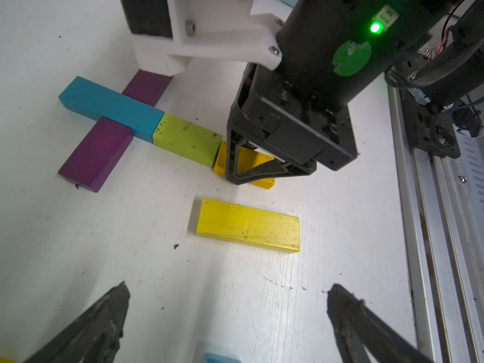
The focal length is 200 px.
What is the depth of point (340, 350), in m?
0.085
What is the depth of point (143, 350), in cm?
14.1
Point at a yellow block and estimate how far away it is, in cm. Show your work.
Pixel: (248, 225)
Edges: (191, 214), (300, 235)
Size in pixels = √((300 - 191)² + (235 - 214)²) = 111 px
Physical size ≈ 9.8 cm
Distance from the camera = focal length · physical size / size in pixels = 200 · 9.8 / 111 = 17.7 cm
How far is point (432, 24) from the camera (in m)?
0.086
